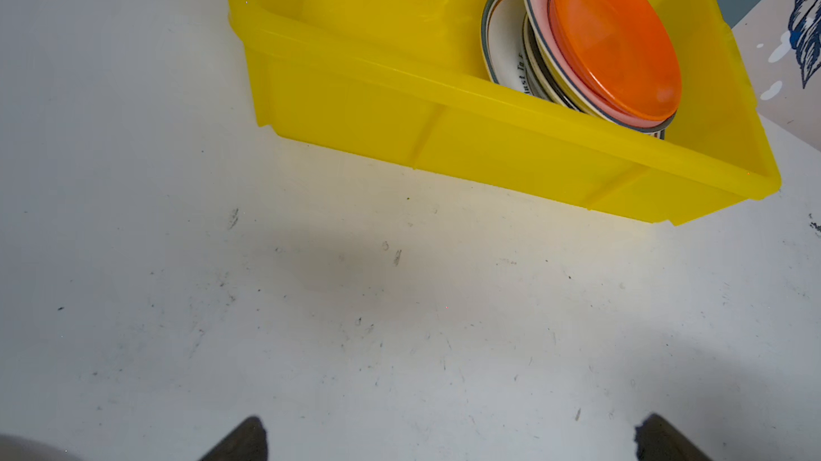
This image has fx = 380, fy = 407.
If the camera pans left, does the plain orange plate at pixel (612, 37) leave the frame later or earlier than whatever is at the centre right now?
earlier
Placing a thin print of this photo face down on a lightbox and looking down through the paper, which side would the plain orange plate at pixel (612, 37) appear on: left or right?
left
